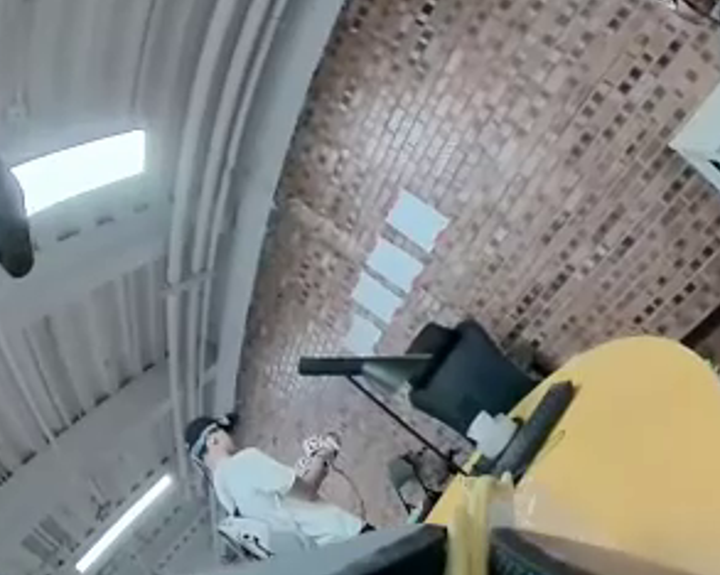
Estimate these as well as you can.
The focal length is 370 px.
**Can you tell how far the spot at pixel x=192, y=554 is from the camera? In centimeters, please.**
Its depth is about 437.3 cm.

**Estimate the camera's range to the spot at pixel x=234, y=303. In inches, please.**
Roughly 121.0 in.

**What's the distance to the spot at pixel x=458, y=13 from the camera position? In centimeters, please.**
Maybe 146.5 cm.

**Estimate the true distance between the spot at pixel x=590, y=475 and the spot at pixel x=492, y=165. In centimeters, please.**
Estimated: 151.6 cm.

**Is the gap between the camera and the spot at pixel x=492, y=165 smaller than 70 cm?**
no

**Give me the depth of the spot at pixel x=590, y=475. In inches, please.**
The depth is 14.7 in.

